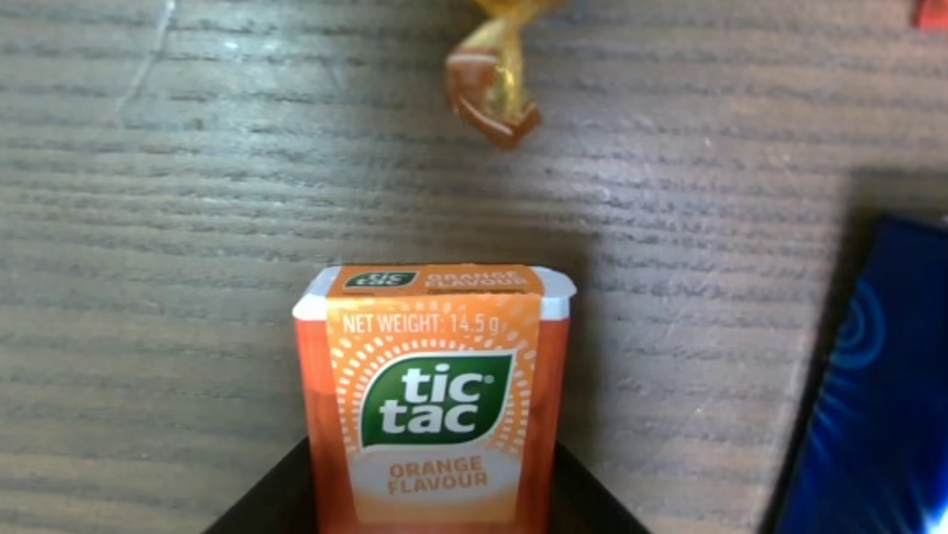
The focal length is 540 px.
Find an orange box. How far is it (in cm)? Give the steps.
Pixel: (430, 341)
Endpoints: (308, 418), (557, 418)
Size in the image = 557 - 308 = 249 px
True size ~ 3.5 cm
Depth = focal length * true size / size in the image = 540 * 3.5 / 249 = 7.6 cm
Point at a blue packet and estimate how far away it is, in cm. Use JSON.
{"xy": [871, 513], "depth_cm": 7.9}
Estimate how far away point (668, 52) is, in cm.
7.5
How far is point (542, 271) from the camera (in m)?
0.082
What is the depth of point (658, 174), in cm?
8.0
